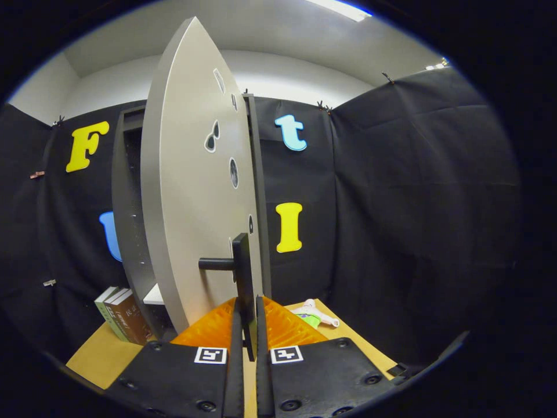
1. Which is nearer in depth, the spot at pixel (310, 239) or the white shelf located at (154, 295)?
That would be the white shelf located at (154, 295).
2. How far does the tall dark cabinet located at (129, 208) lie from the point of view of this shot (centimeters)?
38.2cm.
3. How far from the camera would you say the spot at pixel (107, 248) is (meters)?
It's roughly 0.553m from the lens.
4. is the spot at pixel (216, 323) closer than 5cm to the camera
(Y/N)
N
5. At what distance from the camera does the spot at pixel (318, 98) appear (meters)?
Roughly 1.152m.
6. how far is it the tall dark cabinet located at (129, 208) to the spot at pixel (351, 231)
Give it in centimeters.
~105.5cm
